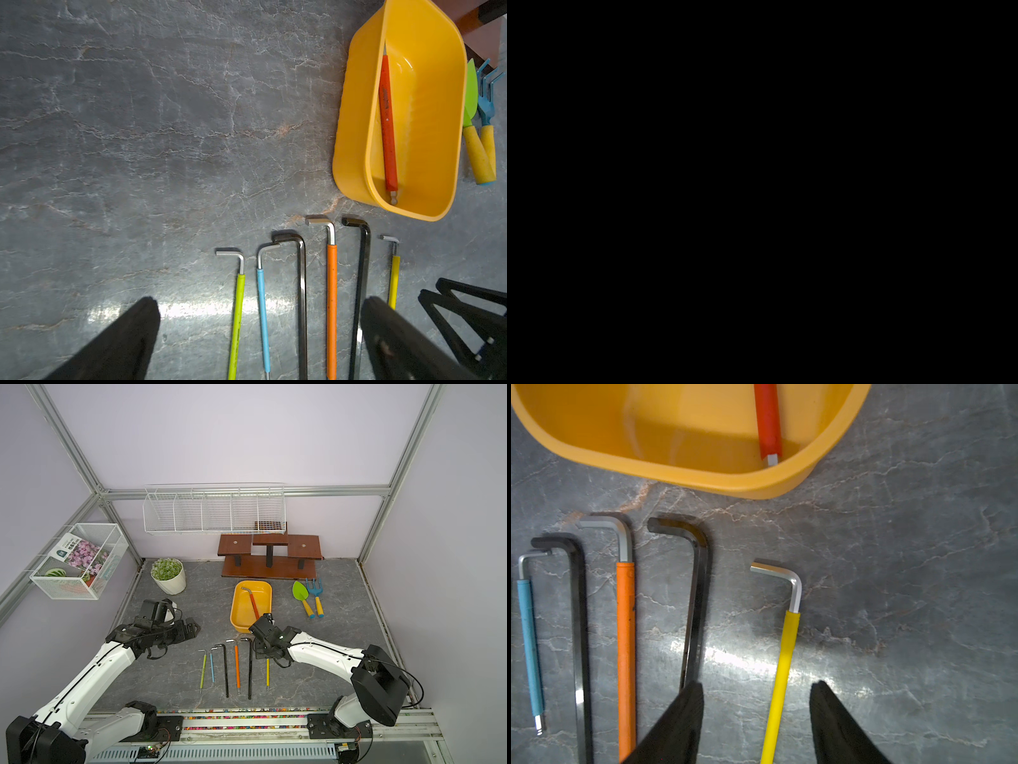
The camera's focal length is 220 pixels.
**depth of the black hex key at pixel (698, 601)**
0.149 metres

**Give the lateral move that would center the gripper on the orange hex key at pixel (626, 635).**
0.094 metres left

**you're the gripper. is the yellow hex key at pixel (781, 668) less than 0.023 metres from your fingertips? Return a boolean.**
False

**Could you work out how far sideways the hand needs to shift to line up with the black hex key at pixel (698, 601)?**
0.038 metres left

**find the forward offset of the orange hex key at pixel (626, 635) from the fingertips along the approach axis**
0.061 metres

